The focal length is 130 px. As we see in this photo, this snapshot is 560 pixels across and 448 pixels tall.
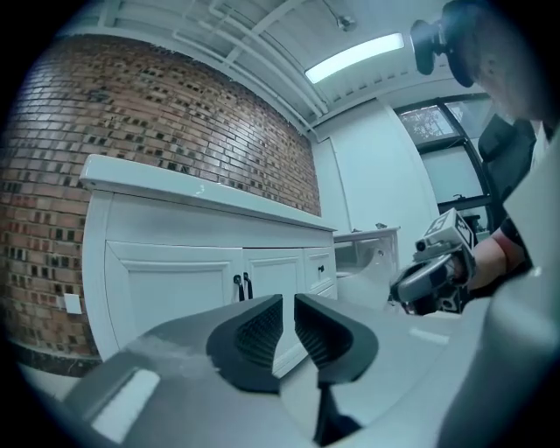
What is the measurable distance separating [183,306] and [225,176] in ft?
2.598

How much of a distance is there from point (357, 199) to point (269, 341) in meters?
2.052

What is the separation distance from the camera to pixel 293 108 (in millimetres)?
2006

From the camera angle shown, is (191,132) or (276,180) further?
(276,180)

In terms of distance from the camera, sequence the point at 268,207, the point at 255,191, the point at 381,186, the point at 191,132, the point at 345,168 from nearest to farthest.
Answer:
1. the point at 268,207
2. the point at 191,132
3. the point at 255,191
4. the point at 381,186
5. the point at 345,168

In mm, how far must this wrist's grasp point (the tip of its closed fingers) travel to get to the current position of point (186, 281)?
248

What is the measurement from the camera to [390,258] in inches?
37.47

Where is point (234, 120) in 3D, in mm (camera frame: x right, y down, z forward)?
(-406, -902, 918)

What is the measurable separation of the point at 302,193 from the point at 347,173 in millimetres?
923

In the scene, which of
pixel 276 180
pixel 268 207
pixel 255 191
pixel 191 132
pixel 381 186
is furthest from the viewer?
pixel 381 186

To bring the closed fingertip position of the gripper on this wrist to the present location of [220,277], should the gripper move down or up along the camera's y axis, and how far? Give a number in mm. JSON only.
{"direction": "down", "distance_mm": 71}

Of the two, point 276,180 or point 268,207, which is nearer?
point 268,207

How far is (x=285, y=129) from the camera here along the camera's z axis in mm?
1645

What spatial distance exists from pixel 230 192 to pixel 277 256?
0.253m

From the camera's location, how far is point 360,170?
1751mm

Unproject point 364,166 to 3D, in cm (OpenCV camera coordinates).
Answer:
(124.3, -89.2, 171.7)

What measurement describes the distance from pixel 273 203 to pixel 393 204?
5.866 ft

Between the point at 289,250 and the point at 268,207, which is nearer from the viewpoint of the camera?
the point at 268,207

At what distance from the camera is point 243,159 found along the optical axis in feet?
3.117

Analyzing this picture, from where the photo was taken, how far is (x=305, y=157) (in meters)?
1.953

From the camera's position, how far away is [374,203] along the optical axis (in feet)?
5.200

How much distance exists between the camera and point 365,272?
0.933m

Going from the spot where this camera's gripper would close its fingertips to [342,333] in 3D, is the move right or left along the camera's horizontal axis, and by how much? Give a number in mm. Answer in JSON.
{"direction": "right", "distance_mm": 22}

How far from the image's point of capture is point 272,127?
1.381 meters

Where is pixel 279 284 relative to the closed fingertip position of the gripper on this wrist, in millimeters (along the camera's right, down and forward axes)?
(-17, 145, 307)

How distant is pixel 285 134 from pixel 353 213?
147.6 centimetres

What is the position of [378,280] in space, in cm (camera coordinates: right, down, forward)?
(78.8, 45.3, 89.7)
